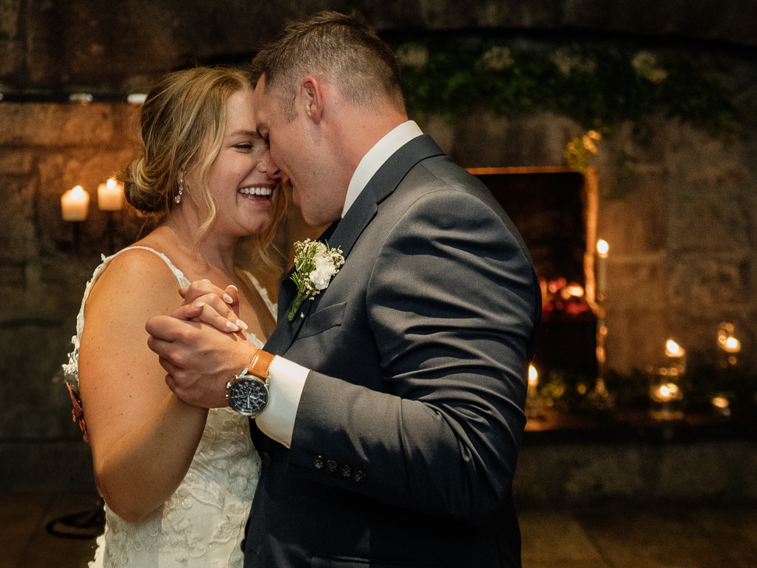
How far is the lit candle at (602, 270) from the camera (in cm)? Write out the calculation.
Edges: (602, 239), (602, 302)
Physical size ≈ 28.8 cm
Size in the image = 302 − 239 = 63 px
Focal length ≈ 1090 px
Distance = focal length × physical size ÷ size in the image = 1090 × 28.8 ÷ 63 = 498.3 cm
